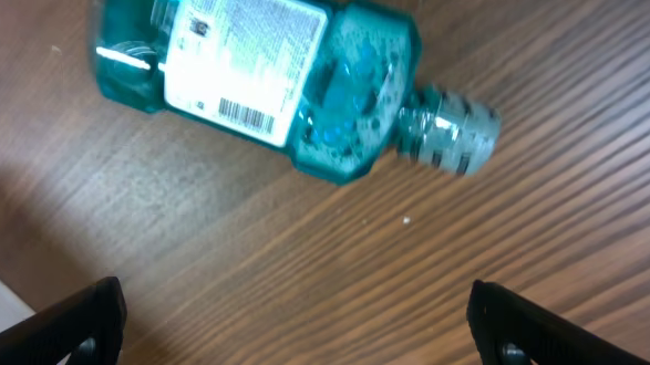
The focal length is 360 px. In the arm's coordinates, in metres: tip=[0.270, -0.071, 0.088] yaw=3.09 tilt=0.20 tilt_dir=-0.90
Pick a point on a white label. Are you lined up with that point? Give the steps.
White label: pixel (248, 31)
Where the gripper would land: (331, 179)
Offset right in the picture ≈ -0.031 m
Offset up in the picture ≈ 0.071 m
Picture right, in the arm's axes = (cos(yaw), sin(yaw)) = (cos(3.09), sin(3.09)) = (-0.999, 0.052)
Picture up, in the arm's axes = (-sin(yaw), cos(yaw)) = (-0.052, -0.999)
Move = offset right * picture right + offset up * picture up = -0.031 * (-0.999, 0.052) + 0.071 * (-0.052, -0.999) = (0.027, -0.073) m
Goal = tip + move = (0.270, -0.071) + (0.027, -0.073) = (0.297, -0.144) m
Distance to move = sqrt(0.027^2 + (-0.073)^2) = 0.078 m
Lined up (within 0.02 m)? 0.078 >= 0.02, so no
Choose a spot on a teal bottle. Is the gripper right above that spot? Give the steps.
Teal bottle: pixel (282, 65)
Where the gripper would land: (331, 179)
Offset right in the picture ≈ -0.018 m
Offset up in the picture ≈ 0.058 m
Picture right, in the arm's axes = (cos(yaw), sin(yaw)) = (cos(3.09), sin(3.09)) = (-0.999, 0.052)
Picture up, in the arm's axes = (-sin(yaw), cos(yaw)) = (-0.052, -0.999)
Move = offset right * picture right + offset up * picture up = -0.018 * (-0.999, 0.052) + 0.058 * (-0.052, -0.999) = (0.015, -0.059) m
Goal = tip + move = (0.270, -0.071) + (0.015, -0.059) = (0.285, -0.130) m
Distance to move = sqrt(0.015^2 + (-0.059)^2) = 0.061 m
Lined up (within 0.02 m)? 0.061 >= 0.02, so no
